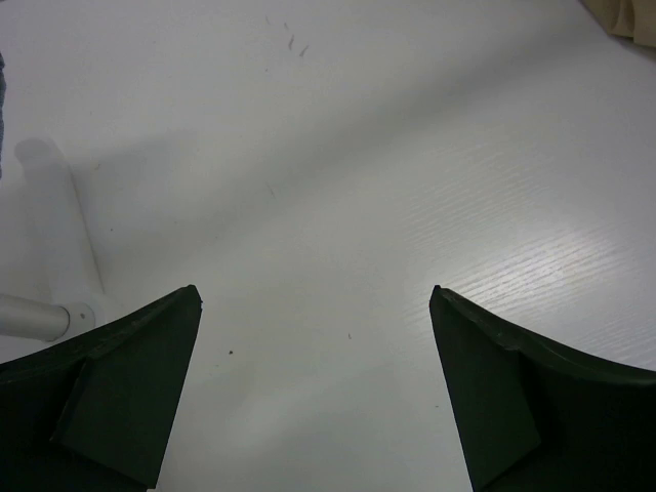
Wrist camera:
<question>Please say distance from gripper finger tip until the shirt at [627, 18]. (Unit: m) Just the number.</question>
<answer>0.361</answer>
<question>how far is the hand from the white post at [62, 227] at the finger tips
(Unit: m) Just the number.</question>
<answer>0.275</answer>
